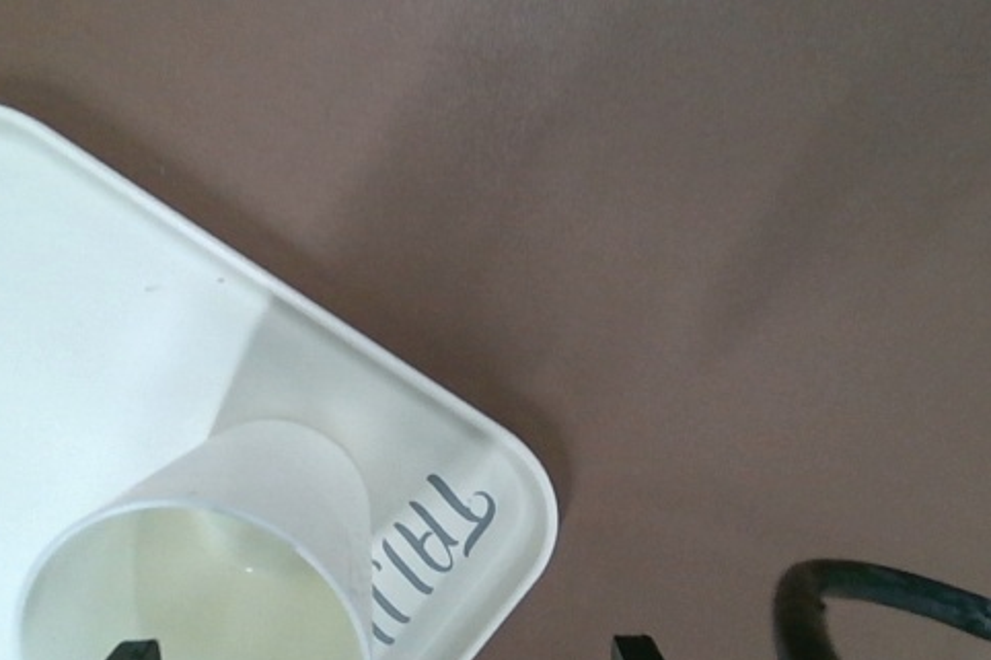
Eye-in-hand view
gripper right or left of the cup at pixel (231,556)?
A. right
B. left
A. right
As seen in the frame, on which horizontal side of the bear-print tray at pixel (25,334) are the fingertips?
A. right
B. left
A. right
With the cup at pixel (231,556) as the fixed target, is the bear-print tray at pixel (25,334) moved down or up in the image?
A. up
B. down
B. down
